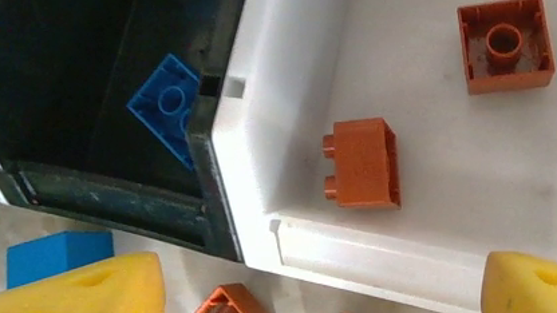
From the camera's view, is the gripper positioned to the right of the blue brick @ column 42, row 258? Yep.
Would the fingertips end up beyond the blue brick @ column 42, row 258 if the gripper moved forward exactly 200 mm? Yep.
